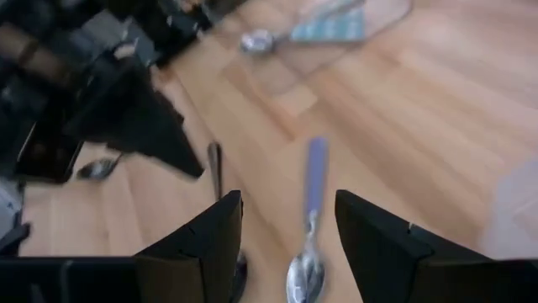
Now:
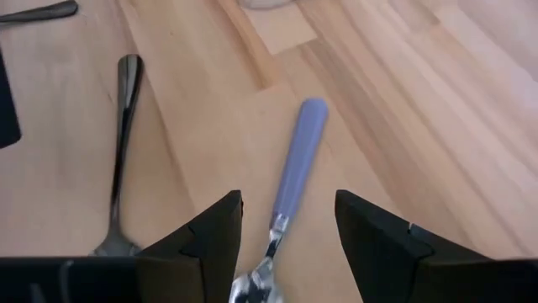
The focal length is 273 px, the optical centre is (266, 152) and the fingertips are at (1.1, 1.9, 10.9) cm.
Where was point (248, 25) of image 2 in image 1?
[275, 104]
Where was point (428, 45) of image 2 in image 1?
[395, 82]
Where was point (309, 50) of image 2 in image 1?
[315, 107]
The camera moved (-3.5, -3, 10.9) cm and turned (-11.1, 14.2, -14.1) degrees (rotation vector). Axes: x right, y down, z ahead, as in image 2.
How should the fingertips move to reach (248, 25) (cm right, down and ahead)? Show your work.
In image 1: (275, 104)
Lens distortion: small
Without the rotation = (275, 104) rotated by (11.1, -14.2, 14.1) degrees = (225, 41)
Shift in x = 225 − 248 = -23 px
Pixels from centre = 225 − 266 = -41 px
Depth = (focal length × move right − pixels from centre × move ahead) ÷ shift = (273 × (-3.5) − (-41) × 10.9) ÷ (-23) = (-955.5 − (-446.9)) ÷ (-23) = -508.6 ÷ (-23) = 22.1 cm
Right of the camera = (x − centre x) × depth ÷ focal length = (248 − 266) × 22.1 ÷ 273 = -1.5 cm
Down from the camera = (y − centre y) × depth ÷ focal length = (25 − 152) × 22.1 ÷ 273 = -10.3 cm
From the fingertips = (right, down, depth) − fingertips = (-1.5, -10.3, 22.1) − (1.1, 1.9, 10.9) = (-2.6, -12.2, 11.2) cm
Between the fingers? no
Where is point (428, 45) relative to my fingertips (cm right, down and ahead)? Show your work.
In image 1: (395, 82)
Lens distortion: small
Without the rotation = (395, 82) rotated by (11.1, -14.2, 14.1) degrees = (343, 57)
Shift in x = 343 − 428 = -85 px
Pixels from centre = 343 − 266 = 77 px
Depth = (focal length × move right − pixels from centre × move ahead) ÷ shift = (273 × (-3.5) − 77 × 10.9) ÷ (-85) = (-955.5 − 839.3) ÷ (-85) = -1794.8 ÷ (-85) = 21.1 cm
Right of the camera = (x − centre x) × depth ÷ focal length = (428 − 266) × 21.1 ÷ 273 = 12.5 cm
Down from the camera = (y − centre y) × depth ÷ focal length = (45 − 152) × 21.1 ÷ 273 = -8.3 cm
From the fingertips = (right, down, depth) − fingertips = (12.5, -8.3, 21.1) − (1.1, 1.9, 10.9) = (11.4, -10.2, 10.2) cm
Between the fingers? no
